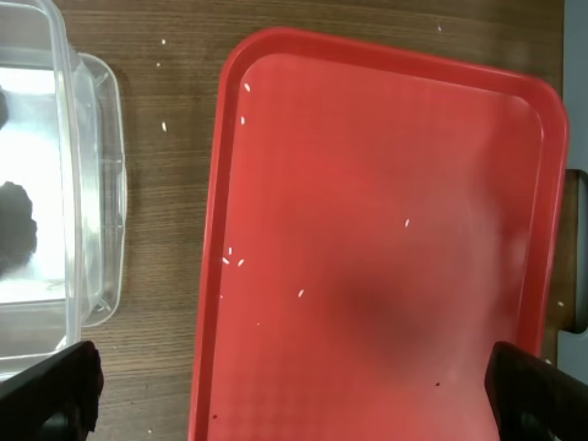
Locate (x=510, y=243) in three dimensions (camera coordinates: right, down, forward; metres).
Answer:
(0.196, 0.021, 0.357)

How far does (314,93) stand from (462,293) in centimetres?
21.5

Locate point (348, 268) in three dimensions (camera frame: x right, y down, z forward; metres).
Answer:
(0.045, 0.040, 0.327)

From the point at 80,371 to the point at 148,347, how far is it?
233mm

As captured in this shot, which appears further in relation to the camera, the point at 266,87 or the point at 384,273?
the point at 384,273

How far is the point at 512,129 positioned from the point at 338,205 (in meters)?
0.175

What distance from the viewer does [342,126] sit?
12.51 inches

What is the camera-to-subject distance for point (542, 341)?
0.366 metres

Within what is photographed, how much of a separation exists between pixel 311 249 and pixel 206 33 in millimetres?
182

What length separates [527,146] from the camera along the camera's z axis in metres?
0.354

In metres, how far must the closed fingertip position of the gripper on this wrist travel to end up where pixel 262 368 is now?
0.238

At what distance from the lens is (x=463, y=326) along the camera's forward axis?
1.155ft

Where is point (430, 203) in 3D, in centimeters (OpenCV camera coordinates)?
(11.7, -1.4, 33.8)

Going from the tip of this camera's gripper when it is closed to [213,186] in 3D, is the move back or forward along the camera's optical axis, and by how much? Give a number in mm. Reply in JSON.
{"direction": "forward", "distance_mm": 195}

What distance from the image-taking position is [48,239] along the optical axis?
28.0 cm

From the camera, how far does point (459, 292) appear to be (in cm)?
34.9

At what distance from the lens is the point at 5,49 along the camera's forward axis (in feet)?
0.860

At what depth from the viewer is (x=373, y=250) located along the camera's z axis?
33.0cm

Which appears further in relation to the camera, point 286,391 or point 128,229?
point 286,391

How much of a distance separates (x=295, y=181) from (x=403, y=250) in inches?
4.31

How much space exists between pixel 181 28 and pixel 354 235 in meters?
0.206

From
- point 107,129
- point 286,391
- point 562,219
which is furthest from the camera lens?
point 562,219

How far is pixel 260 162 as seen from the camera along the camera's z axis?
306 mm

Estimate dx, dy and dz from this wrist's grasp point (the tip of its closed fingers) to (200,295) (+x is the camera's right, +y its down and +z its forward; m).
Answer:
(-0.069, 0.022, 0.201)

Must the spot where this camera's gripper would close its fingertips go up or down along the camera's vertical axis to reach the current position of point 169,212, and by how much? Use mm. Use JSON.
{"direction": "up", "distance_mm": 40}

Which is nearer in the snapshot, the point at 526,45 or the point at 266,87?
the point at 266,87

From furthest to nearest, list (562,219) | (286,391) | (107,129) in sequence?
(562,219) → (286,391) → (107,129)
